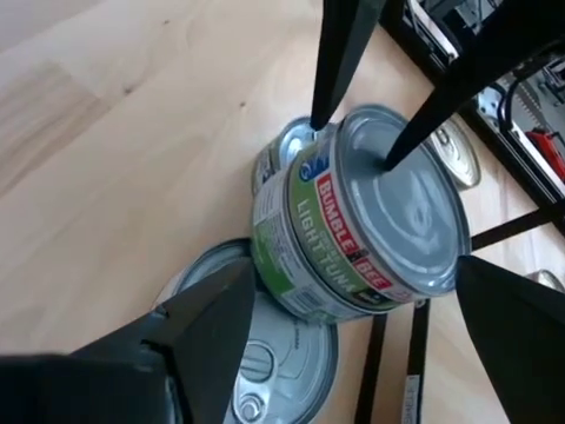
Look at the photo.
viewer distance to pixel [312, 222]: 5.7 inches
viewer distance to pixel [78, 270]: 6.5 inches
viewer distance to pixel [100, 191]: 7.2 inches
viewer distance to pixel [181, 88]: 9.4 inches
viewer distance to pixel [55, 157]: 7.0 inches
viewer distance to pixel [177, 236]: 7.8 inches
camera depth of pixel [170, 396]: 2.5 inches
